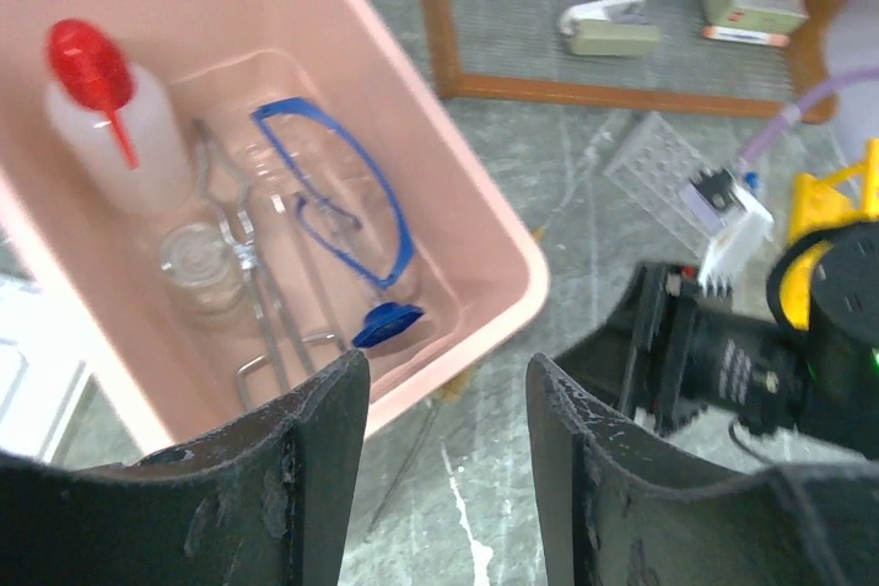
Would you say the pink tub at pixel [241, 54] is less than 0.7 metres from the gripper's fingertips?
Yes

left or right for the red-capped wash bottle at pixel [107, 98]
Going by the photo, left.

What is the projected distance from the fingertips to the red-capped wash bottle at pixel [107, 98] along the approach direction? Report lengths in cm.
About 15.4 centimetres, forward only.

